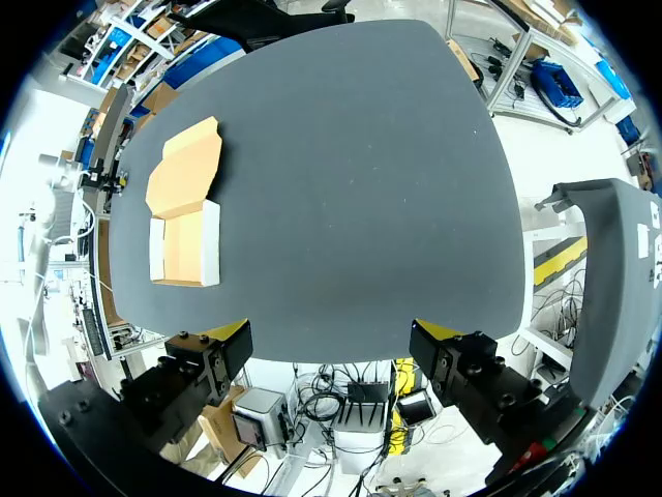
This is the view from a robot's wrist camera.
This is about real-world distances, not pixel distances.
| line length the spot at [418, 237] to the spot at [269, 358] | 29.7 cm |
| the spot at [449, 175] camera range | 26.0 cm |
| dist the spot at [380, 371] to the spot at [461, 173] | 97.3 cm |
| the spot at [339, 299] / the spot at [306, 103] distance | 32.7 cm |
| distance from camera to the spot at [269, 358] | 31.8 cm |
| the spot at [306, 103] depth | 31.4 cm |
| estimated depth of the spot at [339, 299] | 29.3 cm |
